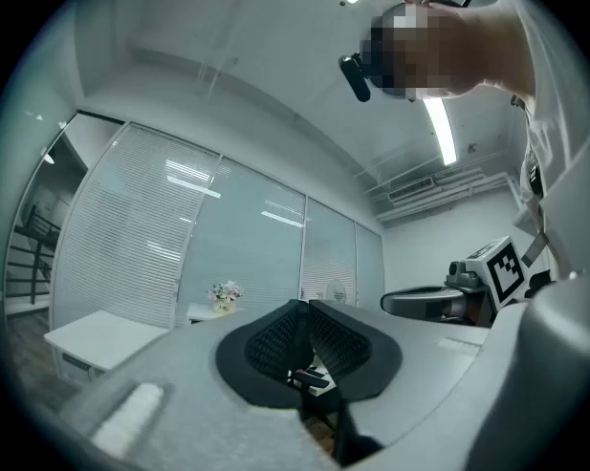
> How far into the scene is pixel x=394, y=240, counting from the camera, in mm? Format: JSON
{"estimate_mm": 2779}
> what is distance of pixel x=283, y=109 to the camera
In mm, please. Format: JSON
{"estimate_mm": 1745}
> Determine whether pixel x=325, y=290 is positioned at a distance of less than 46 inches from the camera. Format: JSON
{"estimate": false}
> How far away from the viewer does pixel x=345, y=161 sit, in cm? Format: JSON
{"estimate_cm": 249.2}
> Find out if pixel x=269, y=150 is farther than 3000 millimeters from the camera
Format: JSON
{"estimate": false}
